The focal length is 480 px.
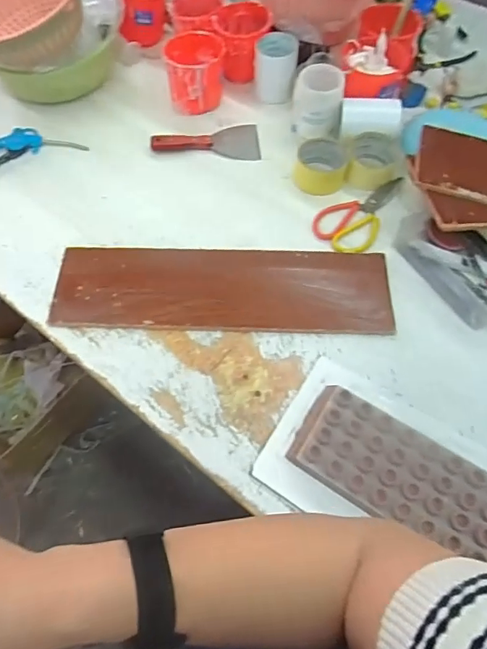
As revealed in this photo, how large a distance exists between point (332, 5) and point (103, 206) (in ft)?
2.044

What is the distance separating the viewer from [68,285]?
2.460ft

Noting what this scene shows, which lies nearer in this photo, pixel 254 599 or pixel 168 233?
pixel 254 599

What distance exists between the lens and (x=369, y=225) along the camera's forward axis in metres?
0.824

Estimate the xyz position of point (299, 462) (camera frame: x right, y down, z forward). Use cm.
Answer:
(6.8, 17.4, 62.3)

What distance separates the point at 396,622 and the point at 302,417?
41.8cm

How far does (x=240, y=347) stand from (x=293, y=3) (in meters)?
0.699

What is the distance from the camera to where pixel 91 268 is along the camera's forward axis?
76.4 cm

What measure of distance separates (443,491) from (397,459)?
60 mm

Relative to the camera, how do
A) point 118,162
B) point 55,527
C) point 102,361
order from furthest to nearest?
point 55,527 → point 118,162 → point 102,361

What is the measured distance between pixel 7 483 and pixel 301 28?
1.444 metres

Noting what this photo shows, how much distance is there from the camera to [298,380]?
0.699m

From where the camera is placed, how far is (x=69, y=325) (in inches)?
28.56

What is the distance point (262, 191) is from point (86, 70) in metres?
0.465

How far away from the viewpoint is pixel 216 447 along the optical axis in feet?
2.139

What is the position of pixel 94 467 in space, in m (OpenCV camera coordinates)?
(-0.461, 0.435, 1.441)

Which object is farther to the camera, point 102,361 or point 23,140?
point 23,140

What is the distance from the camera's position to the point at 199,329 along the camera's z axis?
733 millimetres

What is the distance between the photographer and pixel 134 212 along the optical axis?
32.66 inches

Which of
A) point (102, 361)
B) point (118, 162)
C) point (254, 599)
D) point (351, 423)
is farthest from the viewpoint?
point (118, 162)

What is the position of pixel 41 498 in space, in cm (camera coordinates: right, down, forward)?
(-59.0, 50.1, 135.7)

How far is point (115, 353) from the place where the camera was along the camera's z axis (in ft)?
2.335
